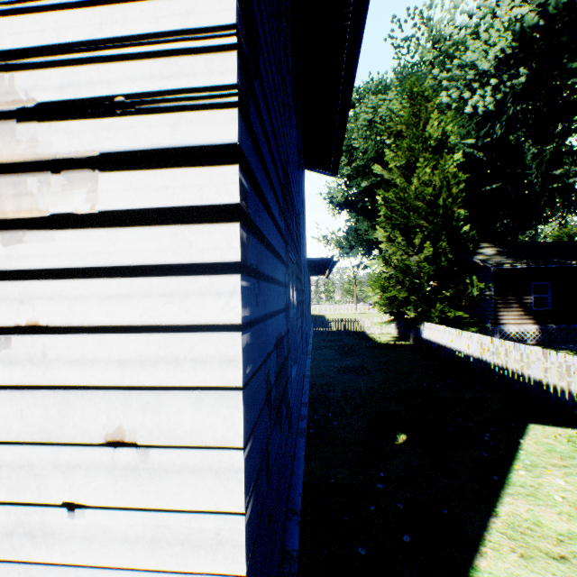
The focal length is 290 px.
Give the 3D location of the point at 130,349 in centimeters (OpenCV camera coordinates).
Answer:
(-63, 24, 116)

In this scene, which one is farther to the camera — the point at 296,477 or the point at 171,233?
the point at 296,477

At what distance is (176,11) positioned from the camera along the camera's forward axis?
1181mm

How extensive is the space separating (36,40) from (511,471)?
7299 millimetres

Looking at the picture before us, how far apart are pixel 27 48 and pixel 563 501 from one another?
7.07 meters

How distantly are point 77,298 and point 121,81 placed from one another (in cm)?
91

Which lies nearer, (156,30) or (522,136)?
(156,30)

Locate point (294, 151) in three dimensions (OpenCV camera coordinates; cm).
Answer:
(10, -233, 490)

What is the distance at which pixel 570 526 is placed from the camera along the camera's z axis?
12.0 feet

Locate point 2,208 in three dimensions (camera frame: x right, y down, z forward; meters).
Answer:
(-1.22, -0.34, 1.23)

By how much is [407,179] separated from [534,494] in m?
17.1

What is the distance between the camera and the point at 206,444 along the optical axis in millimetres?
1119

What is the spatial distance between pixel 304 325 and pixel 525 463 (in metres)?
4.84

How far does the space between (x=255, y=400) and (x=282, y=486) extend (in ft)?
4.45

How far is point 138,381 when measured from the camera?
1149 mm

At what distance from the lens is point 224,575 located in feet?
3.60

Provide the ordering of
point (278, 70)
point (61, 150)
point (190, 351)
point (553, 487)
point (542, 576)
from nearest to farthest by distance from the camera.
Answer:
point (190, 351) < point (61, 150) < point (278, 70) < point (542, 576) < point (553, 487)

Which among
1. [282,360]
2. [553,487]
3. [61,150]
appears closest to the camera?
[61,150]

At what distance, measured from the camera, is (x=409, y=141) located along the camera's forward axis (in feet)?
54.3

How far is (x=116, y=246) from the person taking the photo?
3.85 ft

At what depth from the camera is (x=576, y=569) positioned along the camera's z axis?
311 cm

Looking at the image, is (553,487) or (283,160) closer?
(283,160)

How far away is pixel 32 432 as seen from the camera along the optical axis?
1.18m
